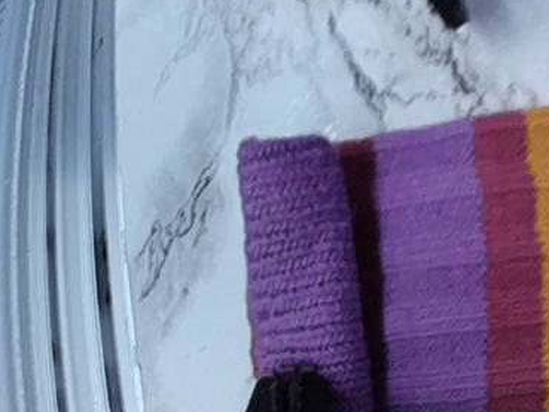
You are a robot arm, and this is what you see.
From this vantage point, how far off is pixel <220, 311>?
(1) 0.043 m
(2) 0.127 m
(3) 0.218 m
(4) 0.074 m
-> 2
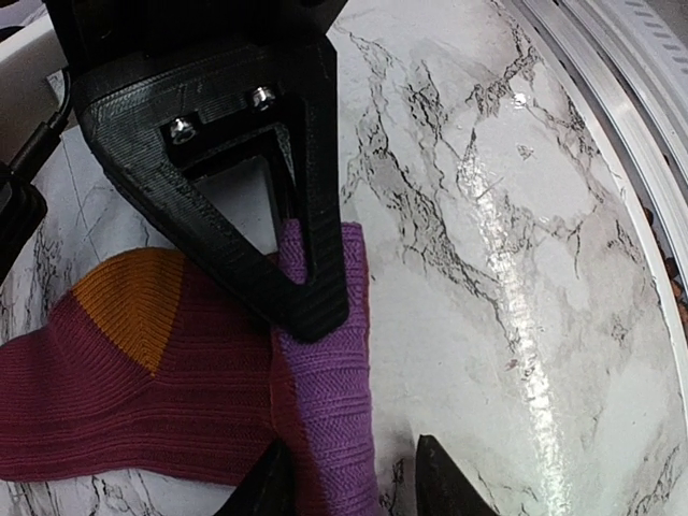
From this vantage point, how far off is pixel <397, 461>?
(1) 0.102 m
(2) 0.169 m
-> 1
